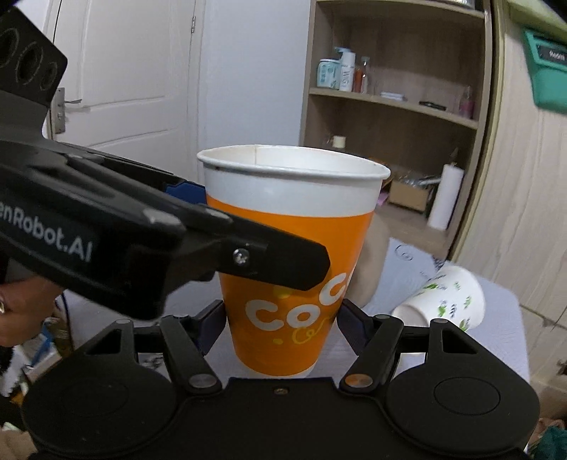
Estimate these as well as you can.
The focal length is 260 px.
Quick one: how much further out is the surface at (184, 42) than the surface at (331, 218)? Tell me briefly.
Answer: Something like 94.2 centimeters.
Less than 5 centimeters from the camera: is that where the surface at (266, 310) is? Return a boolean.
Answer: false
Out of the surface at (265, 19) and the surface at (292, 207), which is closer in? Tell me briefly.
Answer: The surface at (292, 207), I think.
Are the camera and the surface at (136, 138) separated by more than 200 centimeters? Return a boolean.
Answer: false
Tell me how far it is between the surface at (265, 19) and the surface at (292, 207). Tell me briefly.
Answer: About 133.6 centimeters apart.
